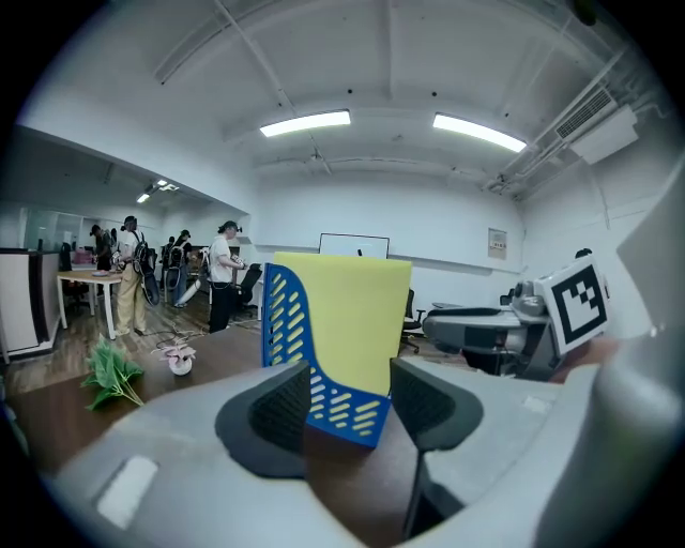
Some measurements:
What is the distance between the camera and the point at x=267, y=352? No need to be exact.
roughly 0.3 meters
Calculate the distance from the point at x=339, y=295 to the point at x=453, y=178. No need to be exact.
roughly 3.6 meters
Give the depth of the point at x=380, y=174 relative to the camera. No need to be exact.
roughly 2.7 meters
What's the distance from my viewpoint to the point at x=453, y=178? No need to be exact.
roughly 2.4 meters
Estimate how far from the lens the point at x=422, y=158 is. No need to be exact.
roughly 2.1 meters
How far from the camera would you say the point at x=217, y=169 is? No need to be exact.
roughly 2.0 meters
